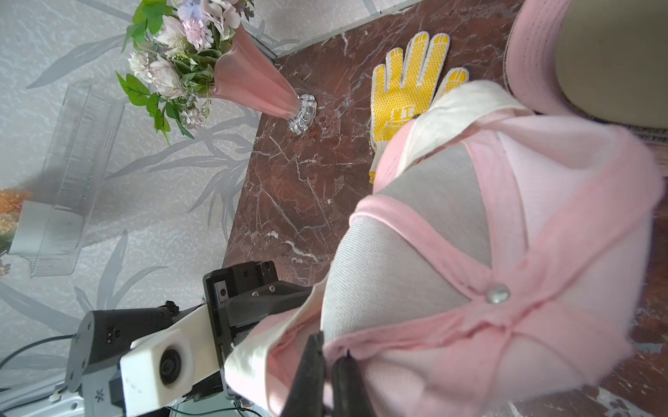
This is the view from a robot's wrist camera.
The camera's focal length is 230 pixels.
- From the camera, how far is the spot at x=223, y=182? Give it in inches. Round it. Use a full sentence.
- The spot at x=223, y=182 is at a depth of 30 in.
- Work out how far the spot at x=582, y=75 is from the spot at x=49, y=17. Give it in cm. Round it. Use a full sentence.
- The spot at x=582, y=75 and the spot at x=49, y=17 are 84 cm apart.
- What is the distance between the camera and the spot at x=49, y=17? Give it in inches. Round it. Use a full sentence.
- The spot at x=49, y=17 appears at a camera distance of 18 in.
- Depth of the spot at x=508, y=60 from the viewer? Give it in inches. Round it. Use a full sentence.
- The depth of the spot at x=508, y=60 is 9 in.
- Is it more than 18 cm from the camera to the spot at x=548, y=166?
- No.
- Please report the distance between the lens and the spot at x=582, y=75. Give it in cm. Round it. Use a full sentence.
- The camera sees the spot at x=582, y=75 at a depth of 19 cm.
